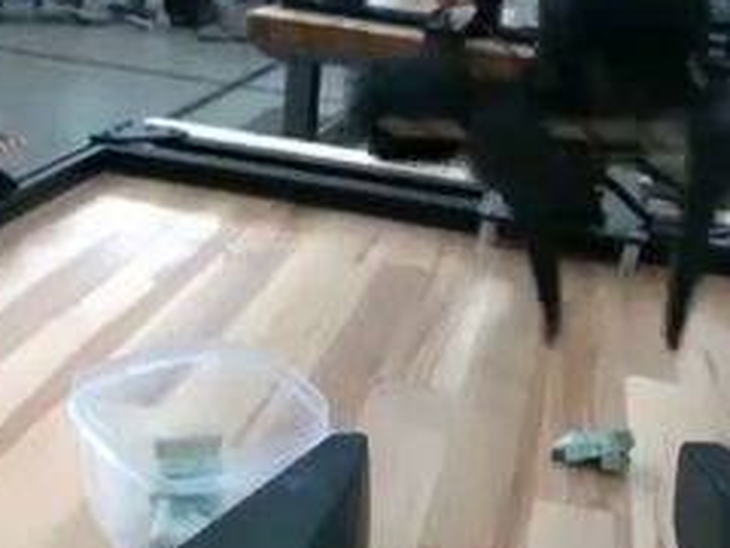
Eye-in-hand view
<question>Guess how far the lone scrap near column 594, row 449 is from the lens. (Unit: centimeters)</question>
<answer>around 46.5cm</answer>
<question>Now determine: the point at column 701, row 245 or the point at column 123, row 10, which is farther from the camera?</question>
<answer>the point at column 123, row 10</answer>
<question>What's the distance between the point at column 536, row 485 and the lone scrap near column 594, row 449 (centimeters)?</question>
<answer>around 4.4cm</answer>
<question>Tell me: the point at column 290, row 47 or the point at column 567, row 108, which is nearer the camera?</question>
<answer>the point at column 567, row 108</answer>
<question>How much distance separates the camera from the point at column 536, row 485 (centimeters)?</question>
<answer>around 43.7cm</answer>
